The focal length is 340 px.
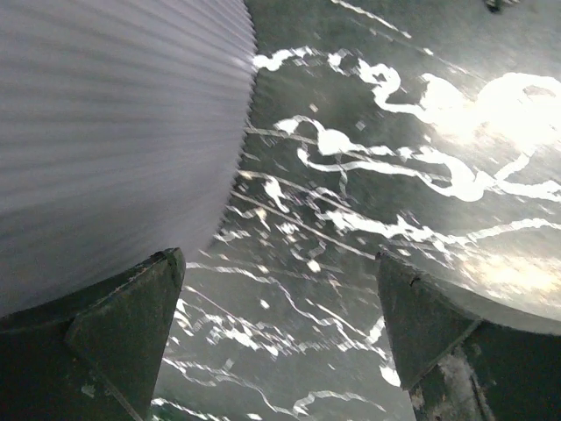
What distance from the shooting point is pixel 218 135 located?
0.186m

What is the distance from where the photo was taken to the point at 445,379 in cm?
8.9

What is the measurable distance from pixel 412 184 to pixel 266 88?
103mm

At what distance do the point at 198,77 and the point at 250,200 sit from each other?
9.3cm

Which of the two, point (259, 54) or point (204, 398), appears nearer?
point (259, 54)

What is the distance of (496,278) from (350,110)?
0.126 m

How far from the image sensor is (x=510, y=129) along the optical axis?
0.172 m

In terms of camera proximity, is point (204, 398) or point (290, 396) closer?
point (290, 396)

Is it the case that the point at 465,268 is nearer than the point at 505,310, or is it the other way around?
the point at 505,310

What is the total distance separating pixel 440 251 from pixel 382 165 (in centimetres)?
6.0

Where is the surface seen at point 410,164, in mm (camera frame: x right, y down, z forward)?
(72, -28, 191)

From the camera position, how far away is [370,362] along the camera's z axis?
0.228 metres

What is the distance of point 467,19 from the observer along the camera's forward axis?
16.7 cm

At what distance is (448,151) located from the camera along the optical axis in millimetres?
184

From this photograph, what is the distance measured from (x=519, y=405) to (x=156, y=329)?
105 millimetres

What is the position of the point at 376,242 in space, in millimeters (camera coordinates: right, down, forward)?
(58, 18, 208)

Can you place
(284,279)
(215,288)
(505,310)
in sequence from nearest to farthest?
(505,310) < (284,279) < (215,288)

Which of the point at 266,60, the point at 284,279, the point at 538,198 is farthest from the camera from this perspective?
the point at 284,279

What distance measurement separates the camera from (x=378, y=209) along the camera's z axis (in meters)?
0.203

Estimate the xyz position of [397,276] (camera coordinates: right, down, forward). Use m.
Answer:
(0.041, 0.022, 0.121)

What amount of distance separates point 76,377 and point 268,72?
18.1cm

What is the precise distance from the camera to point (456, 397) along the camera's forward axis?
8.4cm

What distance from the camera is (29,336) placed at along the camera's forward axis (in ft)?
0.202
